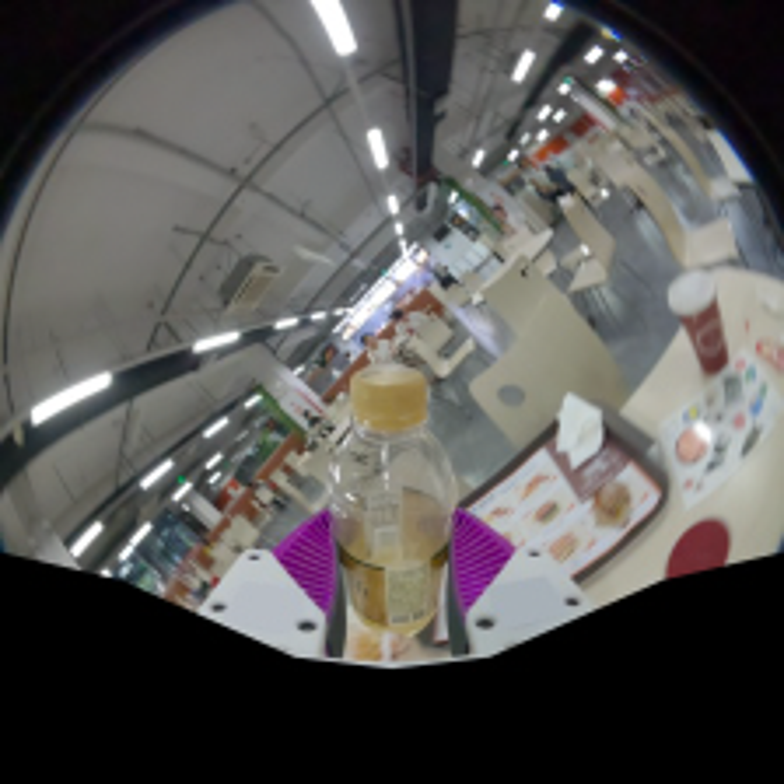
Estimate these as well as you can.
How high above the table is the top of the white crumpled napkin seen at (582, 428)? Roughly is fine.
3 cm
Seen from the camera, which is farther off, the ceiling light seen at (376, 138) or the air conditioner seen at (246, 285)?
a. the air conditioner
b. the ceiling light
a
